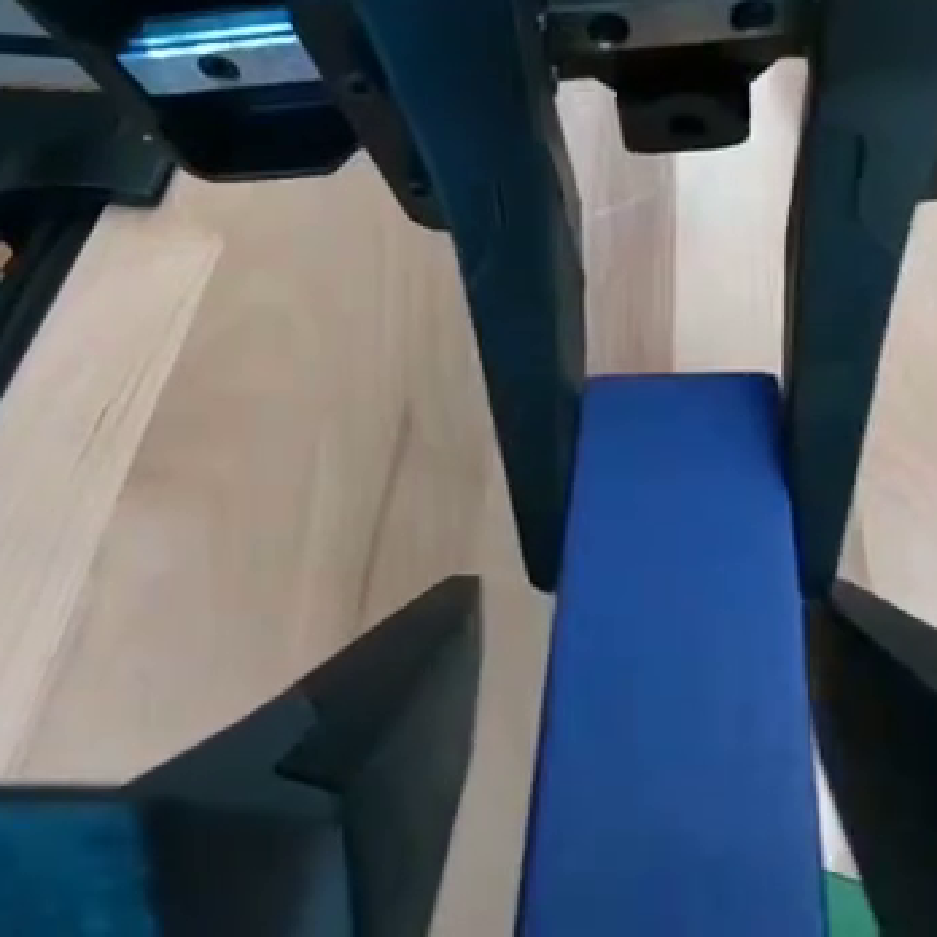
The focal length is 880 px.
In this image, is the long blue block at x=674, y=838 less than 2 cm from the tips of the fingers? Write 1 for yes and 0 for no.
0
